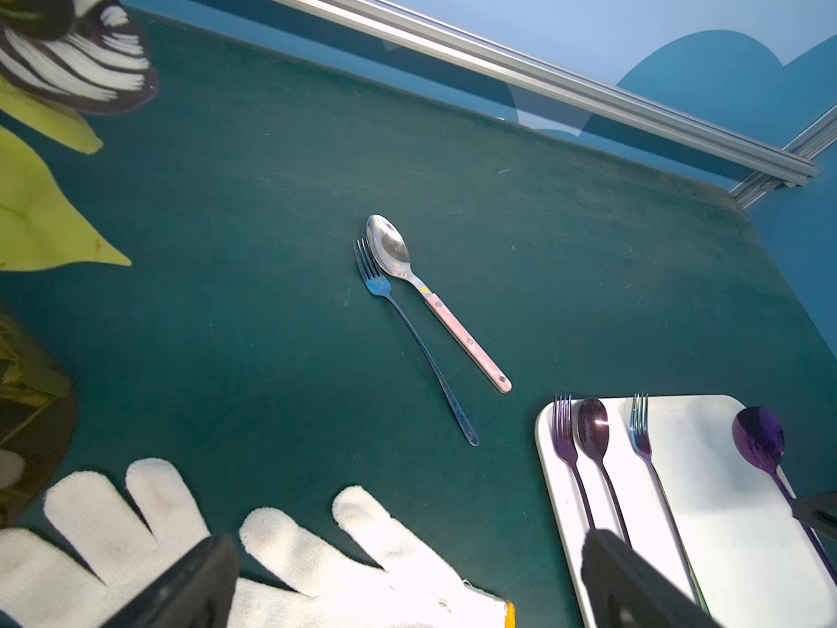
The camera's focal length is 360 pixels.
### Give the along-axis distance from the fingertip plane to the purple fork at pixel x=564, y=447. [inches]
roughly 7.2 inches

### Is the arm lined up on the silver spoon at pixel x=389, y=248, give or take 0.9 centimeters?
nope

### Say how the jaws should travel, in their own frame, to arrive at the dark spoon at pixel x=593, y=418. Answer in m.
right 0.171 meters, down 0.136 meters and forward 0.201 meters

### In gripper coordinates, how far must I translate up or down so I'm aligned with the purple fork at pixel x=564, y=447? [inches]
down 6.0 inches

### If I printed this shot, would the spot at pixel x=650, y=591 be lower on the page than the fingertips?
yep

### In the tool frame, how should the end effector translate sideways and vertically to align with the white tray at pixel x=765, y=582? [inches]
right 13.1 inches and down 10.3 inches

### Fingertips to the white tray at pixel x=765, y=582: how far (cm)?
roughly 44.5 centimeters

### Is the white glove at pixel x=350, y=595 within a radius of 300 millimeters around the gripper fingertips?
yep

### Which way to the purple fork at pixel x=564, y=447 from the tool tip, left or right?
right

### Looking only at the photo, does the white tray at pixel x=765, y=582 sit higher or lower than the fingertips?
lower

